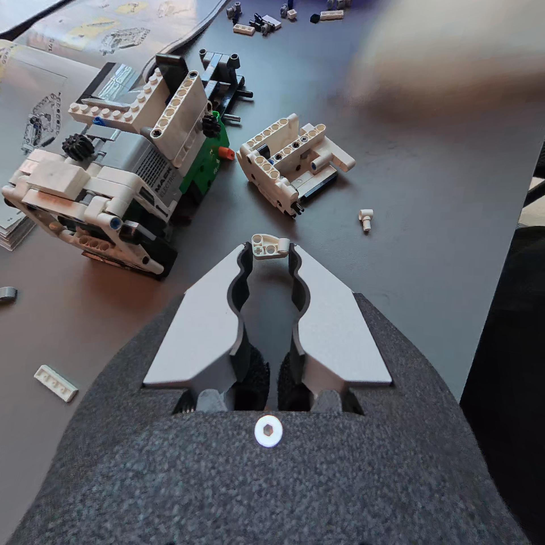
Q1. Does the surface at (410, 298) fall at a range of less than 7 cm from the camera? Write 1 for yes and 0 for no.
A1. 0

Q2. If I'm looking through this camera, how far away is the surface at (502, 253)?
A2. 15.2 cm

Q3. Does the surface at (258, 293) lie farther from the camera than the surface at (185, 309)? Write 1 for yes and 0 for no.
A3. 1

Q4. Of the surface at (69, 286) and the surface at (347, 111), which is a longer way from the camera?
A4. the surface at (347, 111)

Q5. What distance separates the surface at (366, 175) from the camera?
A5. 18.1 cm

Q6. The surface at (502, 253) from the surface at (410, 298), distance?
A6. 7.0 cm

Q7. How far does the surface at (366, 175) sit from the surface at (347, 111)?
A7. 7.2 cm

